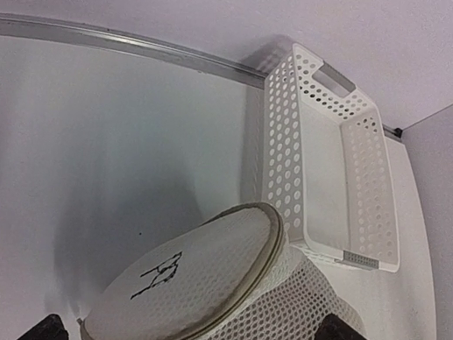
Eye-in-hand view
1. To avoid a collision with the small black drawing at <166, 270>, should the gripper sidestep left or right?
(A) right
(B) left
A
2. The laundry bag at <215, 316> doesn't move, so does the basket at <326, 173> have to travel farther from the camera or closer to the camera to get to it?
(A) farther
(B) closer
B
3. To bring the laundry bag at <215, 316> to the basket at <326, 173>, is the motion to the right or to the left in the image?
(A) right
(B) left
A
